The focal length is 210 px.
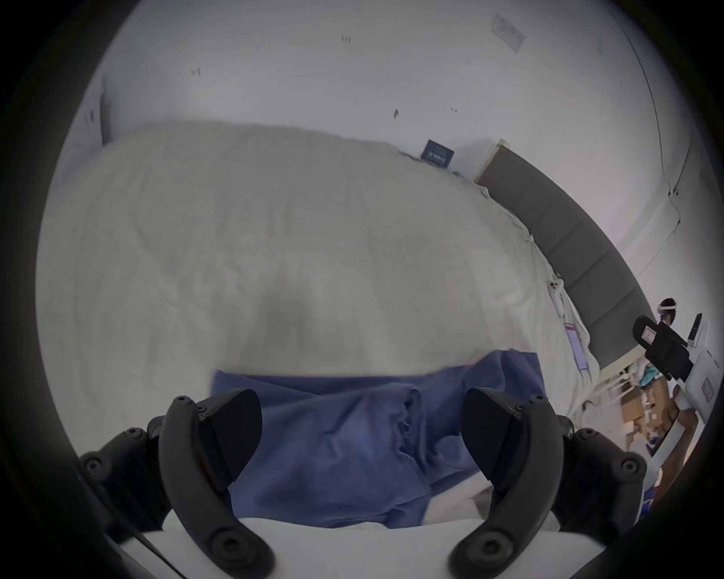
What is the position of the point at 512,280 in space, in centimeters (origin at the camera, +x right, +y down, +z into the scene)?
(39.5, -2.5, 47.6)

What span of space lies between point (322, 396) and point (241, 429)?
13.5cm

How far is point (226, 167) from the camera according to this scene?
36.6 cm

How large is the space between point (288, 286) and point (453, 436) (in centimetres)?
27.0

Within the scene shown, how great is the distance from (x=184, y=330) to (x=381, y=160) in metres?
0.756

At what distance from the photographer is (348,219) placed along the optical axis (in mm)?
381

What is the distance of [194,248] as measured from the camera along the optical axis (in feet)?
0.777

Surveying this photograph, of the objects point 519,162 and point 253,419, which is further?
point 519,162

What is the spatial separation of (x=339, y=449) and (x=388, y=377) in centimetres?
10.1

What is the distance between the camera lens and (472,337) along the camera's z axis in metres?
0.321

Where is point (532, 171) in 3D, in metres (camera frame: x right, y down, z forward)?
(0.782, -0.548, 0.675)

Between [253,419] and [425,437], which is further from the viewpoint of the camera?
[425,437]

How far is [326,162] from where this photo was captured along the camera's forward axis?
1.684 ft

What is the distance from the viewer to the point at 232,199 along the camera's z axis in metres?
0.312

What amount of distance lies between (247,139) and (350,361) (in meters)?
0.708

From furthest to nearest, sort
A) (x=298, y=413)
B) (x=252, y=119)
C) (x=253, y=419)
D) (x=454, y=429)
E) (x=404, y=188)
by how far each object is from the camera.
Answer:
1. (x=252, y=119)
2. (x=404, y=188)
3. (x=454, y=429)
4. (x=298, y=413)
5. (x=253, y=419)

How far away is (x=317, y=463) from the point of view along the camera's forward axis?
155mm

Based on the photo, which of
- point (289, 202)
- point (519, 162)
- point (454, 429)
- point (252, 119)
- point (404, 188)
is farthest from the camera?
point (519, 162)

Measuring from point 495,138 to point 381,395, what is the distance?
1413 millimetres

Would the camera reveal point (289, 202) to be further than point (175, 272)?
Yes

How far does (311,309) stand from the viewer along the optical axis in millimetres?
255

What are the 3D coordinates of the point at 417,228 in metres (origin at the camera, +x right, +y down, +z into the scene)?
(0.119, -0.135, 0.443)

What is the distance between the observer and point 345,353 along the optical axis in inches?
9.39
